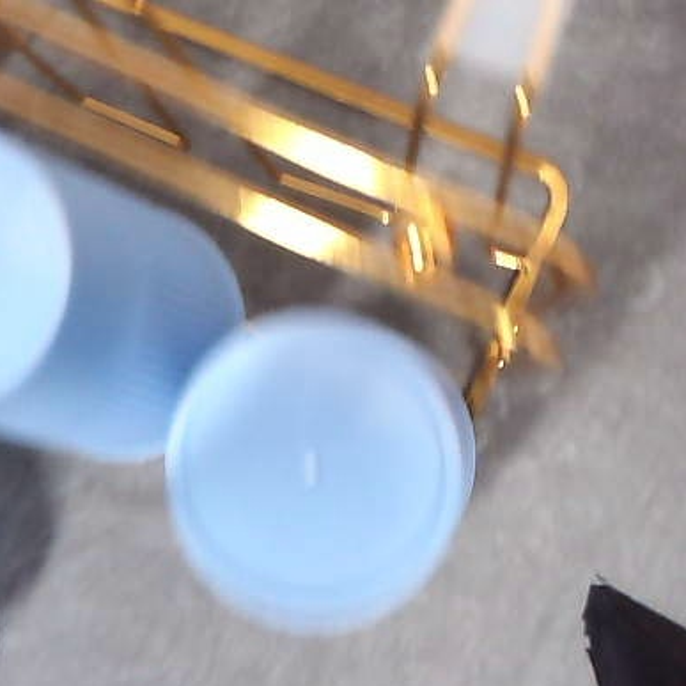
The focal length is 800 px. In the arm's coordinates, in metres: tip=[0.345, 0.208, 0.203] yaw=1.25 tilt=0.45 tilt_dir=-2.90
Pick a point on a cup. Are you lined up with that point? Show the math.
Cup: at (321, 444)
Going straight down, the gripper lands at: (330, 582)
Offset right in the picture ~ -0.001 m
Offset up in the picture ~ 0.026 m
Picture right, in the arm's axes = (cos(yaw), sin(yaw)) = (cos(1.25), sin(1.25)) = (0.315, 0.949)
Picture up, in the arm's axes = (-sin(yaw), cos(yaw)) = (-0.949, 0.315)
Move = offset right * picture right + offset up * picture up = -0.001 * (0.315, 0.949) + 0.026 * (-0.949, 0.315) = (-0.025, 0.007) m
Target = tip + move = (0.345, 0.208) + (-0.025, 0.007) = (0.320, 0.215) m
Length of the move = sqrt((-0.025)**2 + 0.007**2) = 0.026 m
Lined up (within 0.02 m)? 0.026 >= 0.02, so no
